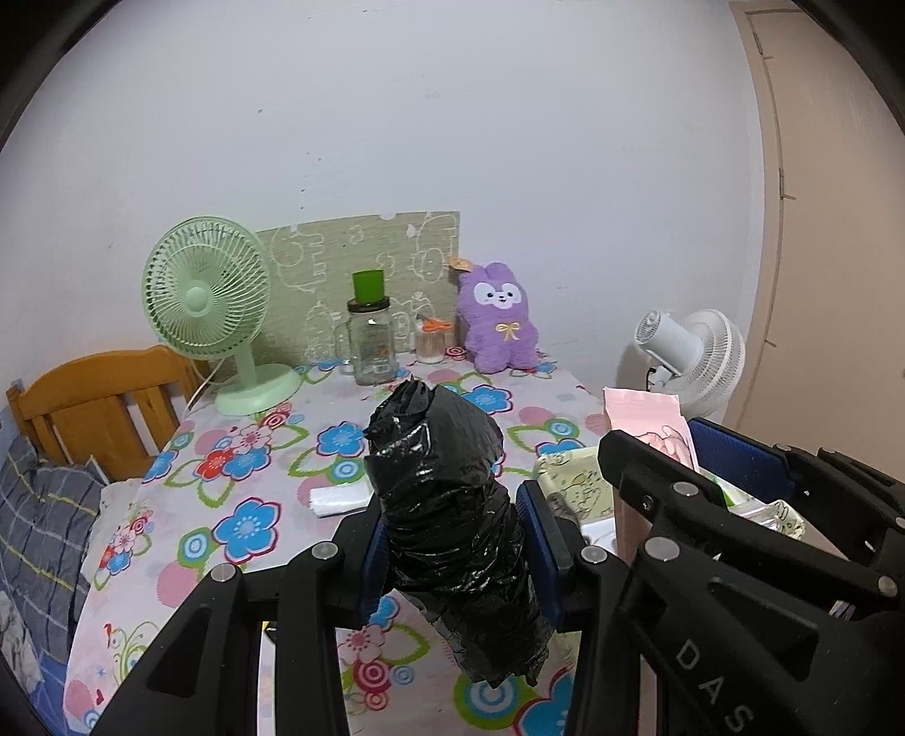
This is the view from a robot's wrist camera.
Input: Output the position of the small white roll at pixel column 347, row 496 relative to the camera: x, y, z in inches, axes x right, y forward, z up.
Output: -4.3, 12.9, -4.0
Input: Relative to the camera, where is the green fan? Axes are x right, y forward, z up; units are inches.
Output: -13.2, 14.1, 6.0
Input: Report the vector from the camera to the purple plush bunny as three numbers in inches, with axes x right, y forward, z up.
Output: 2.5, 24.0, 6.6
